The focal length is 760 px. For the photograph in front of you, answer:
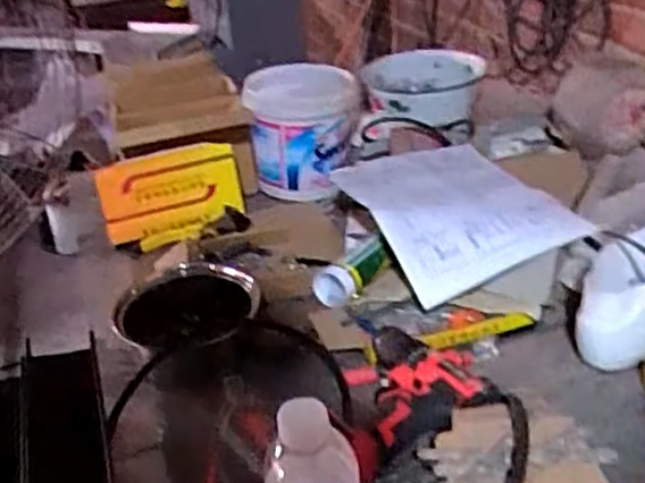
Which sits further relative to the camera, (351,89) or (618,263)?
(351,89)

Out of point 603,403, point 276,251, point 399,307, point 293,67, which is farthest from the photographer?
point 293,67

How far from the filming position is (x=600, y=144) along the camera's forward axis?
3.757ft

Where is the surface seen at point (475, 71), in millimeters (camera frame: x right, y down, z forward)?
(261, -290, 1314)

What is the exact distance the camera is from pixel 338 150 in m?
1.097

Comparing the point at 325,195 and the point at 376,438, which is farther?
the point at 325,195

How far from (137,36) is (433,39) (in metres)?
0.718

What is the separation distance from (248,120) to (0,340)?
1213mm

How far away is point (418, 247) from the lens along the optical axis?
2.689 ft

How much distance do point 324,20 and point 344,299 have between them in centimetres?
142.2

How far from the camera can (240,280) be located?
2.866ft

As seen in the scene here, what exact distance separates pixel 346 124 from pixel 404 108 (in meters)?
0.150

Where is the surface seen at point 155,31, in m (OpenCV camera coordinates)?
(-0.394, -0.495, 1.788)

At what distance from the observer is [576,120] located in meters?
1.222

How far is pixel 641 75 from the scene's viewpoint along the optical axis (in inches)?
44.92

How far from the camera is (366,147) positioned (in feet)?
4.036

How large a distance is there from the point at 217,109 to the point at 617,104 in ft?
1.992

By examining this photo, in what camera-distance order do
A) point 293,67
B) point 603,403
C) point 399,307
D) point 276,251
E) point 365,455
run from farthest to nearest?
point 293,67 → point 276,251 → point 399,307 → point 603,403 → point 365,455

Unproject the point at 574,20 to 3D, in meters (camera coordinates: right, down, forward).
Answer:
(0.409, -0.360, 1.255)

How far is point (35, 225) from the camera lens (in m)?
2.386

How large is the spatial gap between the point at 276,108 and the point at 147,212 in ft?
0.768

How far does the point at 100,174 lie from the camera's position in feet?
3.494
